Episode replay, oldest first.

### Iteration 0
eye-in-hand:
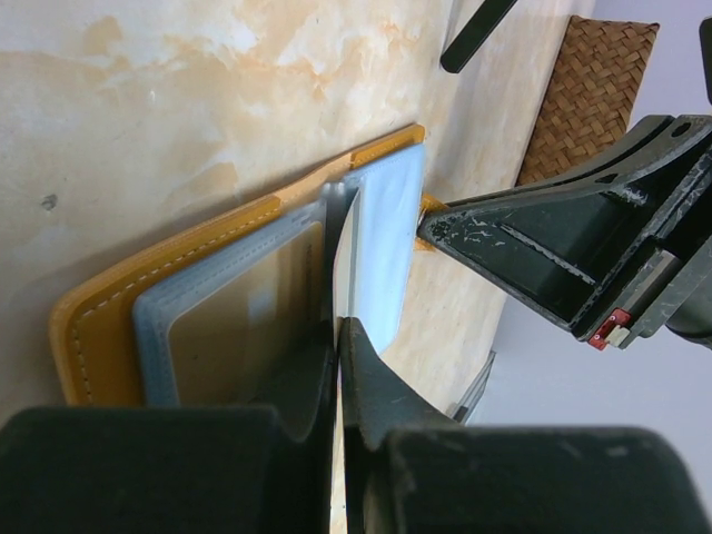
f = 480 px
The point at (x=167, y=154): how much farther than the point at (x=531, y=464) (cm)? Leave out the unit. 5.6
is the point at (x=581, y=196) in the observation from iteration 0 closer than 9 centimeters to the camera no

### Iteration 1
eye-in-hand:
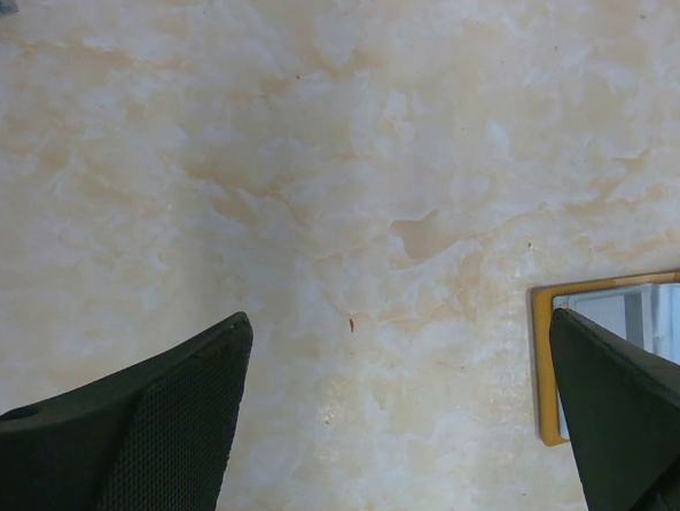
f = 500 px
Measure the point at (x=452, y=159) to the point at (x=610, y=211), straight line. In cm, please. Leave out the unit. 11.1
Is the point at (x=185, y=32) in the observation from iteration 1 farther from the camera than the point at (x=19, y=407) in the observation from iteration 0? yes

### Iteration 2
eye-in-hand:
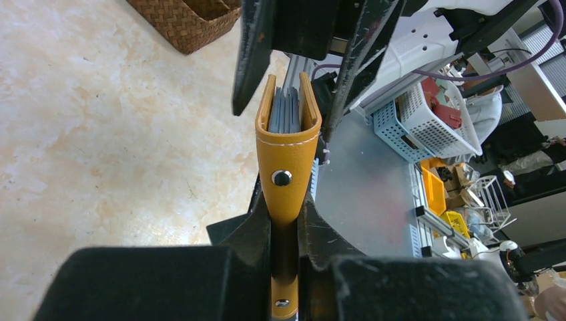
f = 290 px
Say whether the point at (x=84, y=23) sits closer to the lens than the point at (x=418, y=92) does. yes
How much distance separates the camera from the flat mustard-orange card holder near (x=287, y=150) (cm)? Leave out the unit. 9.4
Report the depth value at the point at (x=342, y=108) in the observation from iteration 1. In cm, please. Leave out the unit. 29.5

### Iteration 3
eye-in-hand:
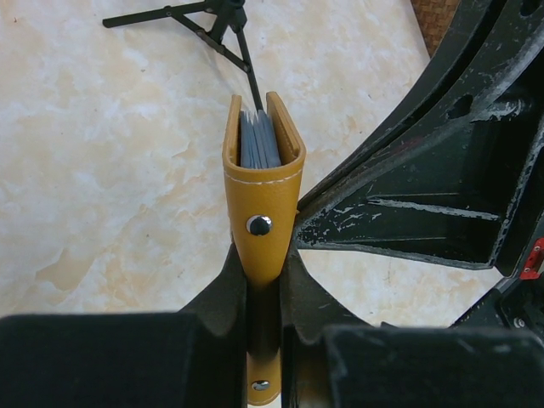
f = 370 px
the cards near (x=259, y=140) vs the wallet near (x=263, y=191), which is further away cards
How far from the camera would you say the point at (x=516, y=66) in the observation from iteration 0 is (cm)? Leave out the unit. 33.0
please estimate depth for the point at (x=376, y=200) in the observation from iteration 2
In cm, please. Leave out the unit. 73.0
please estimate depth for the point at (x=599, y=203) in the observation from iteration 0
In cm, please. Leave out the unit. 20.6
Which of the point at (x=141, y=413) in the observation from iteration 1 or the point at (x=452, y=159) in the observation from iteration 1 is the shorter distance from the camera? point at (x=141, y=413) in the observation from iteration 1
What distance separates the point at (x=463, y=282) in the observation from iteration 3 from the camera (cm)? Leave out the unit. 47.5
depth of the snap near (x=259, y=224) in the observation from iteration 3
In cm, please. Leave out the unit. 9.8
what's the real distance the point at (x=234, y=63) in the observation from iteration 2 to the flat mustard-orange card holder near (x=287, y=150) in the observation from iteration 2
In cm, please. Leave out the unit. 55.6
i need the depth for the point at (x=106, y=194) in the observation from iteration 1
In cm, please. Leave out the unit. 29.5
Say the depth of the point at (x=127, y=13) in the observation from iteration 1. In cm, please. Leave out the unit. 28.9
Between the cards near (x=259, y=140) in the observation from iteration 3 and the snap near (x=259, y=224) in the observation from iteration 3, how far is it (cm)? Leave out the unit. 3.0
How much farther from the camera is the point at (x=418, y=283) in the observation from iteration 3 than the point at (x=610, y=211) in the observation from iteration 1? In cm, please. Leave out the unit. 13.8
